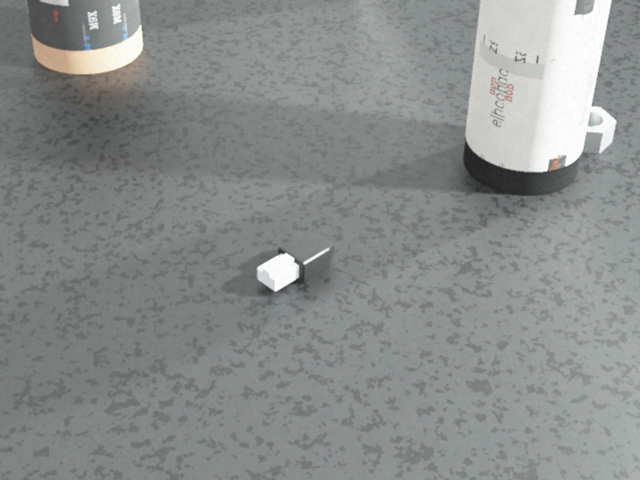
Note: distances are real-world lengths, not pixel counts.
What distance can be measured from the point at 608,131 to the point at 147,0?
1.037 ft

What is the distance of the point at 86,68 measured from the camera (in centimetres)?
65.6

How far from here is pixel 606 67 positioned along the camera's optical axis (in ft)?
2.212

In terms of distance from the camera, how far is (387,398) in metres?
0.455

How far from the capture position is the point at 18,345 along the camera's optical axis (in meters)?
0.476

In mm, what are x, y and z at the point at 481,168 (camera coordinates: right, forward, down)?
(82, 571, -36)

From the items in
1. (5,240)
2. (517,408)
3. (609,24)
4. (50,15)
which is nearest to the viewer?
(517,408)

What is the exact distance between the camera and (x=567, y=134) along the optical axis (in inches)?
21.66

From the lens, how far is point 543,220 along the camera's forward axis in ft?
1.811

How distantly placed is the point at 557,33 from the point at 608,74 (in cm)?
16.8

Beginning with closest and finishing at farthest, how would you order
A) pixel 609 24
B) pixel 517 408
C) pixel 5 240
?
pixel 517 408 → pixel 5 240 → pixel 609 24

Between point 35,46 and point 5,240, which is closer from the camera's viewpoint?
point 5,240

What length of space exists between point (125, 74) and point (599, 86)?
0.910 feet

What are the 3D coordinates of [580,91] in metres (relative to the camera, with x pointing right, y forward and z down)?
(0.125, 0.538, -0.071)

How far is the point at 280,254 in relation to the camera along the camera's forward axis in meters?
0.514

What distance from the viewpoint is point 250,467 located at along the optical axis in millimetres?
425

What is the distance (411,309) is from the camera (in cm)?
49.8

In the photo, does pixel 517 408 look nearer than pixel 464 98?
Yes

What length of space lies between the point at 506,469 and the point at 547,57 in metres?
0.198

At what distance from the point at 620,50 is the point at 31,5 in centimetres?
35.4

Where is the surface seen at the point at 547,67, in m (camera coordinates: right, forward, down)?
(0.106, 0.523, -0.080)

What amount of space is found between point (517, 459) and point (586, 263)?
0.130 metres
